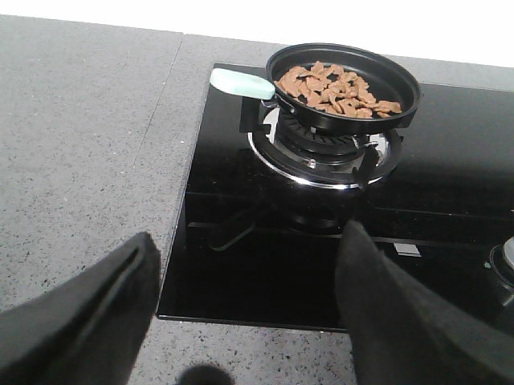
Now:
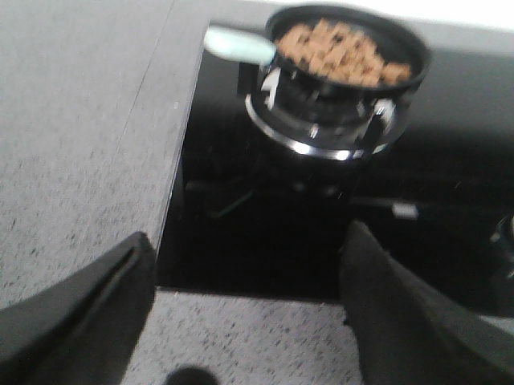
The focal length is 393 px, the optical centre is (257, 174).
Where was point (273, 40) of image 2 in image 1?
[272, 80]
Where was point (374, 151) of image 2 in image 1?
[370, 182]
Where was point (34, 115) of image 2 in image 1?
[49, 152]
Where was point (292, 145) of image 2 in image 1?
[293, 175]
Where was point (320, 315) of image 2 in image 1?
[320, 343]
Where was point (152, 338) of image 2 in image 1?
[157, 366]
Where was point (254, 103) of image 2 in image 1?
[256, 136]
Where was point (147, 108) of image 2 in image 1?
[155, 145]
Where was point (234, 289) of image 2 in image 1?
[236, 318]
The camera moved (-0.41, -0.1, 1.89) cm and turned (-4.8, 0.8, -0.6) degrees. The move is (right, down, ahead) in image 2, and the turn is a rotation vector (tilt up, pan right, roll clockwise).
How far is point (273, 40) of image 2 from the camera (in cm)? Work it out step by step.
Same point in image 1: (272, 80)
Lens distortion: small
Corrected for the turn = (272, 80) rotated by (4.8, -0.8, 0.6) degrees = (268, 45)
Disparity in x = 268 - 273 = -5 px, too small to triangulate
Depth by eye: about 38.5 cm
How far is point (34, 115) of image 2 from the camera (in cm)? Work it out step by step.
Same point in image 1: (49, 152)
Lens distortion: small
Corrected for the turn = (49, 152) rotated by (4.8, -0.8, 0.6) degrees = (41, 116)
Disparity in x = 41 - 34 = 7 px, too small to triangulate
Depth by eye: about 39.2 cm
